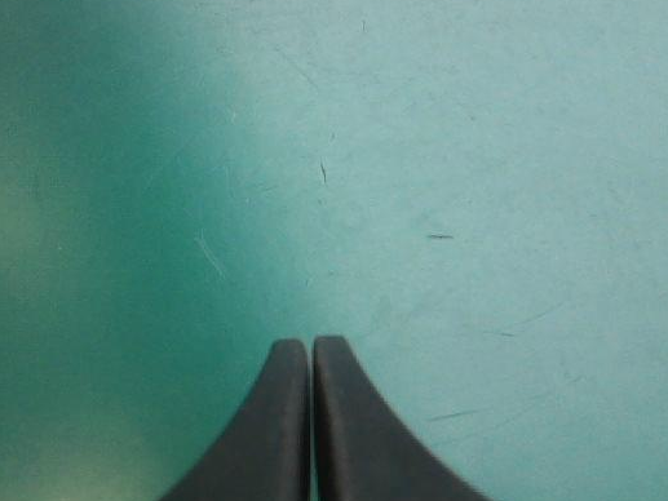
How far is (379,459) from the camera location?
79mm

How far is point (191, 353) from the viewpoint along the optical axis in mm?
217

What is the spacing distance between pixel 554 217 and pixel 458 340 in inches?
2.23

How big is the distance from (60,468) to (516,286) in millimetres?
162

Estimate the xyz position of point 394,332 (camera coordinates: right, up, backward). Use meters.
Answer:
(0.020, -0.028, -0.218)

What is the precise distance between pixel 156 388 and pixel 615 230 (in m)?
0.17

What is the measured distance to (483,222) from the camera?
0.23 m

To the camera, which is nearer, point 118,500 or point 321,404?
point 321,404

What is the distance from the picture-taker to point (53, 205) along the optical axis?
0.23m

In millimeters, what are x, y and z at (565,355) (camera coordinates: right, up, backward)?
(75, -34, -215)

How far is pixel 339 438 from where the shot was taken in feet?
0.28

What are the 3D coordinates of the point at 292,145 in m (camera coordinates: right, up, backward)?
(-0.016, 0.040, -0.239)

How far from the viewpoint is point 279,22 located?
0.26 meters

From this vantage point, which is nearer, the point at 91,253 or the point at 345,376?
the point at 345,376

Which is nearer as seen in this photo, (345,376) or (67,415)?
(345,376)

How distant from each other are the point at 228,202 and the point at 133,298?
4.8 cm

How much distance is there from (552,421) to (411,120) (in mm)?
115

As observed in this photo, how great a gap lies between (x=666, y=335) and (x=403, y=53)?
0.447 ft

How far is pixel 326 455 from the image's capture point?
91 mm

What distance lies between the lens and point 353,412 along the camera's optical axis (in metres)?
0.09

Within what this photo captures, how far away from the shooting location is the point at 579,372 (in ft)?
0.70
